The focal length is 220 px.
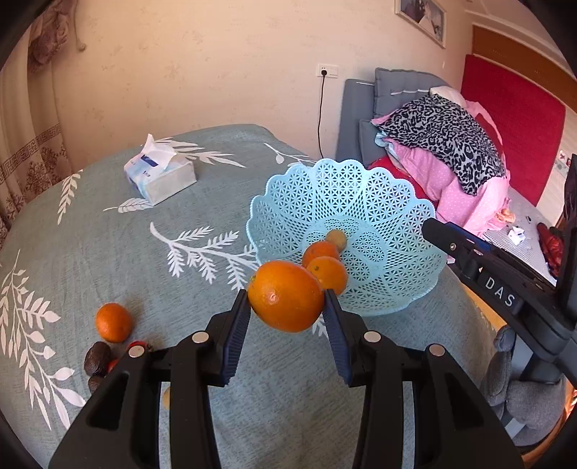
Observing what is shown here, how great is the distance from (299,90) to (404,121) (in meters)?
0.705

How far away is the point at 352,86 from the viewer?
118.8 cm

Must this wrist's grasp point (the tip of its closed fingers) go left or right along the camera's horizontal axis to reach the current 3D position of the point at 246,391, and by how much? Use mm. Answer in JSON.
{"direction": "left", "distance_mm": 32}

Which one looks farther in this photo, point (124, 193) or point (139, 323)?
point (124, 193)

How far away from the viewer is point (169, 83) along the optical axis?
748mm

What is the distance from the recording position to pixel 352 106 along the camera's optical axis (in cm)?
126.4

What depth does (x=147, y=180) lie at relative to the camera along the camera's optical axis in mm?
274

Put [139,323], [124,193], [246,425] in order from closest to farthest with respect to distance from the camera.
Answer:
[246,425] < [139,323] < [124,193]

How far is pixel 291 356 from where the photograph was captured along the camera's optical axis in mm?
172

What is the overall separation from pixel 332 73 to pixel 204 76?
0.817 m

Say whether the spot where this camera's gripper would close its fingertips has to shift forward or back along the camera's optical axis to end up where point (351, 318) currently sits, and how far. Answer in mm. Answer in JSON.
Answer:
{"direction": "back", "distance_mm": 42}

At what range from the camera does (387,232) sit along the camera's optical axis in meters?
0.267

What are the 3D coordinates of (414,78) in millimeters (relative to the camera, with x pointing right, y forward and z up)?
(989, 1160, 1231)

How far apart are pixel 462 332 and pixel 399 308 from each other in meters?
0.120

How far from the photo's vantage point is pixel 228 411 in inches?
5.24

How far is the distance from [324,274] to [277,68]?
125.8 centimetres

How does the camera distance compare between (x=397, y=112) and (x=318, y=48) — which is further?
(x=397, y=112)

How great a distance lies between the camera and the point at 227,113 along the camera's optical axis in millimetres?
1013

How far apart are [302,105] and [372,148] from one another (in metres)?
0.538

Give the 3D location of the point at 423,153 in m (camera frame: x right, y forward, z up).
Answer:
(0.784, 1.021, 0.483)

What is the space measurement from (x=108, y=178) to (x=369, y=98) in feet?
5.123

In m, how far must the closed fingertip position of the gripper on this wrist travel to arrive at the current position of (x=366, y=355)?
0.070

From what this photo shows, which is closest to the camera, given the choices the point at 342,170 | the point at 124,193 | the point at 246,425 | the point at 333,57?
the point at 246,425

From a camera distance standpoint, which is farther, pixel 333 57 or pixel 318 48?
pixel 333 57

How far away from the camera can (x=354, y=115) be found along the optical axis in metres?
1.292

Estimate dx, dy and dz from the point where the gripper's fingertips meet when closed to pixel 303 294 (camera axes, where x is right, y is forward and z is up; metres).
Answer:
(0.008, -0.029, 0.008)

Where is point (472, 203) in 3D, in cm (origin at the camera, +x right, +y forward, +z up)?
(93.7, 81.4, 17.7)
